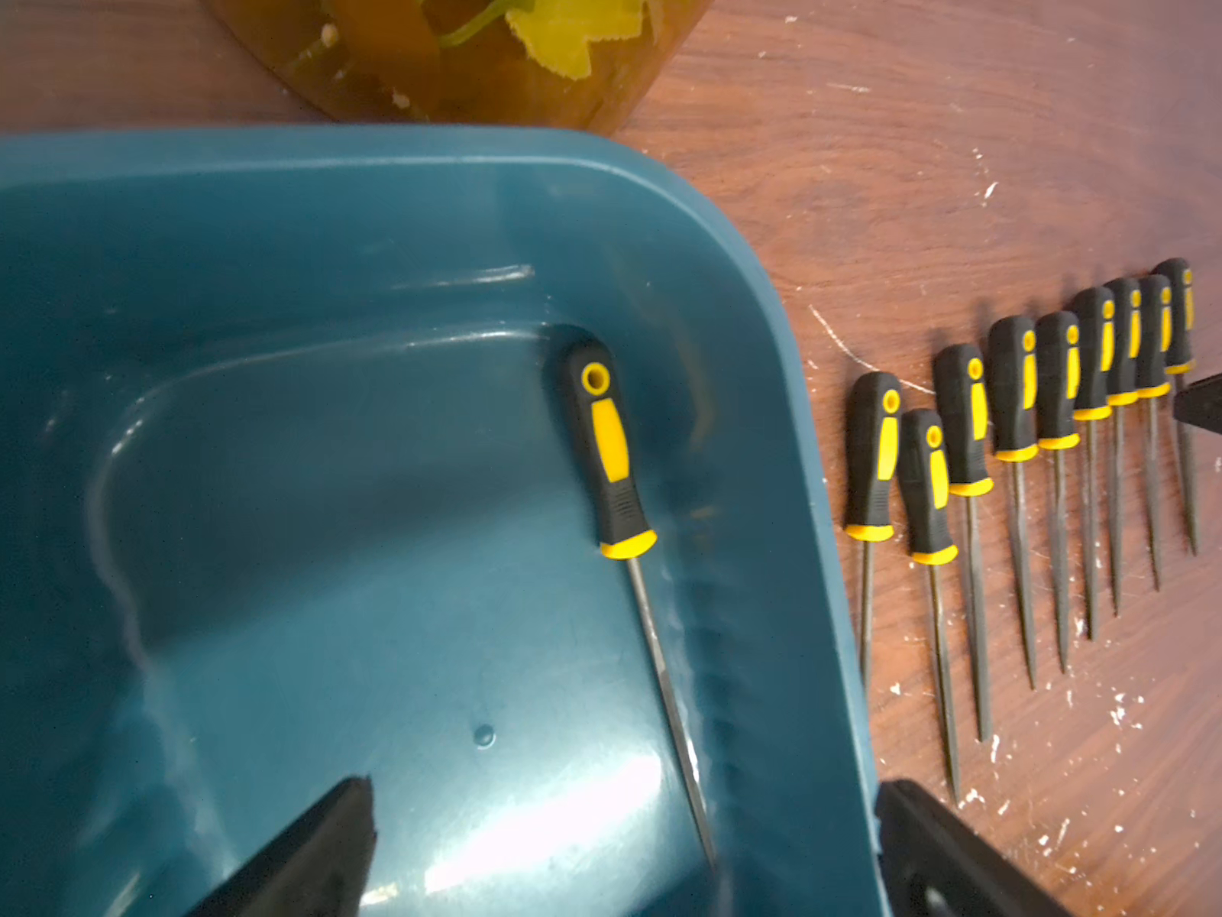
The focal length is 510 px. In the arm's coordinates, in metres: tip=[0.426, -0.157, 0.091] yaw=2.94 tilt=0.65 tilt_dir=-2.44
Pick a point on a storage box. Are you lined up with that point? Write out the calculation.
Storage box: at (328, 171)
Going straight down, the gripper lands at: (524, 679)
Error right in the picture ≈ -0.047 m
Error up in the picture ≈ 0.096 m
Picture right, in the arm's axes = (cos(yaw), sin(yaw)) = (cos(2.94), sin(2.94)) = (-0.980, 0.200)
Picture up, in the arm's axes = (-sin(yaw), cos(yaw)) = (-0.200, -0.980)
Move = error right × picture right + error up × picture up = -0.047 × (-0.980, 0.200) + 0.096 × (-0.200, -0.980) = (0.027, -0.103) m
New position = tip + move = (0.426, -0.157) + (0.027, -0.103) = (0.453, -0.260) m
Length of the move = √(0.027² + (-0.103)²) = 0.106 m
Lined up (within 0.02 m)? 0.106 ≥ 0.02, so no
